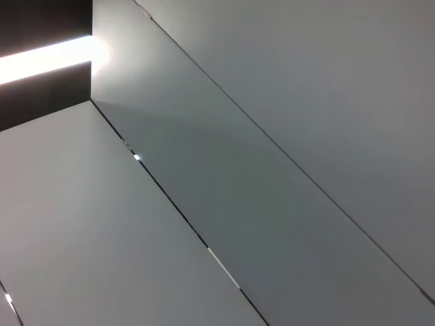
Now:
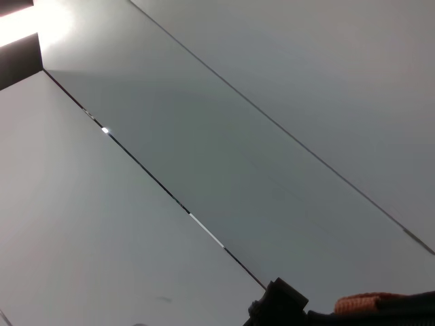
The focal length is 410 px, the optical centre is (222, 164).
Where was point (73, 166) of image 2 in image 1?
[105, 190]
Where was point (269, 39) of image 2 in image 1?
[307, 96]
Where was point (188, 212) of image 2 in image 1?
[206, 246]
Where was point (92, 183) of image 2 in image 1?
[120, 208]
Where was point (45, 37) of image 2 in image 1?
[96, 68]
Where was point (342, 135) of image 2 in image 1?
[367, 191]
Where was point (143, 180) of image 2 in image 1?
[168, 212]
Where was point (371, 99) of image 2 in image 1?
[397, 162]
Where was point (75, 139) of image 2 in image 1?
[109, 165]
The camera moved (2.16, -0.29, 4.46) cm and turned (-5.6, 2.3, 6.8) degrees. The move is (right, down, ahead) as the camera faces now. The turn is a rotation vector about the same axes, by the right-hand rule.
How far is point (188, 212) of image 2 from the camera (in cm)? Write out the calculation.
Match in image 1: (206, 246)
Lens distortion: small
With the camera's turn undone = (206, 246) rotated by (5.6, -2.3, -6.8) degrees = (197, 207)
Parallax in x = 197 − 188 = 9 px, too small to triangulate
Depth by eye ≈ 98.2 cm
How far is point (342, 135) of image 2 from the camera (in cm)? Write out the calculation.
Match in image 1: (367, 191)
Lens distortion: small
With the camera's turn undone = (367, 191) rotated by (5.6, -2.3, -6.8) degrees = (349, 135)
Parallax in x = 349 − 342 = 7 px, too small to triangulate
Depth by eye ≈ 54.2 cm
